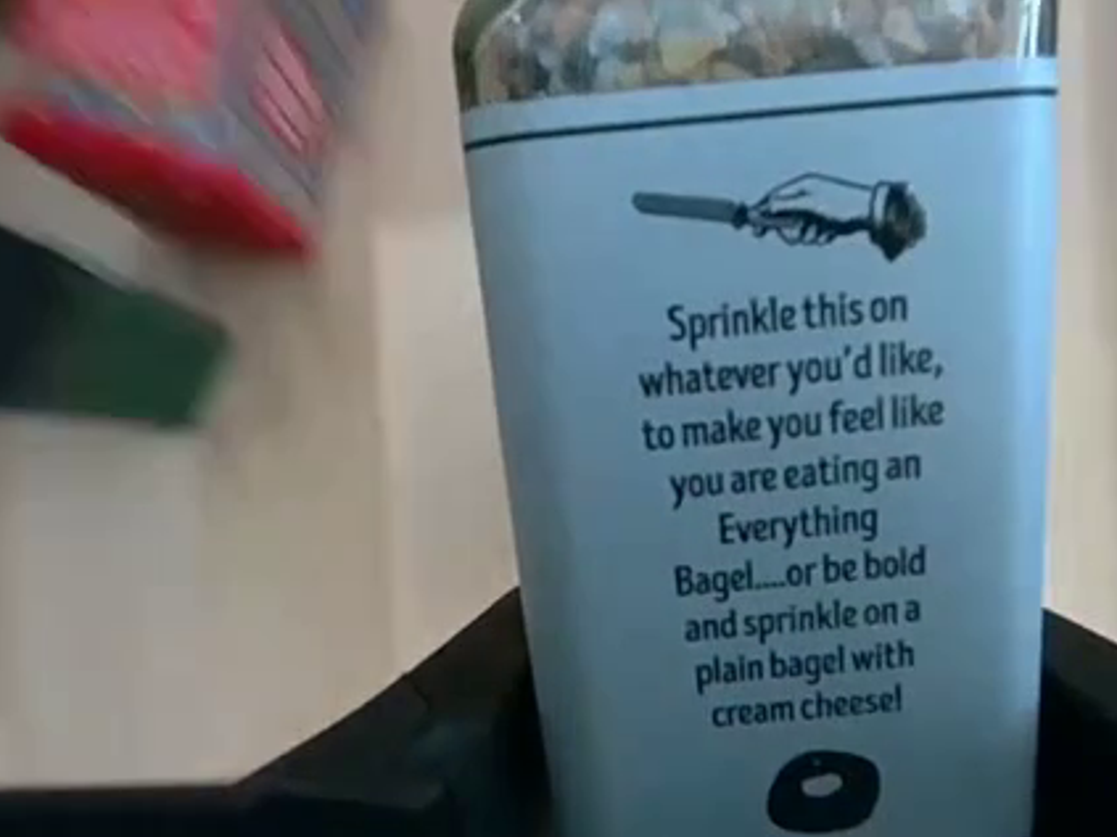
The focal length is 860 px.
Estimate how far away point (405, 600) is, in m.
0.228
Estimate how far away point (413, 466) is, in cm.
22.9
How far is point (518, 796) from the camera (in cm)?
7.7
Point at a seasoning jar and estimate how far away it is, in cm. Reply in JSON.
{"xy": [761, 175], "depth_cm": 5.8}
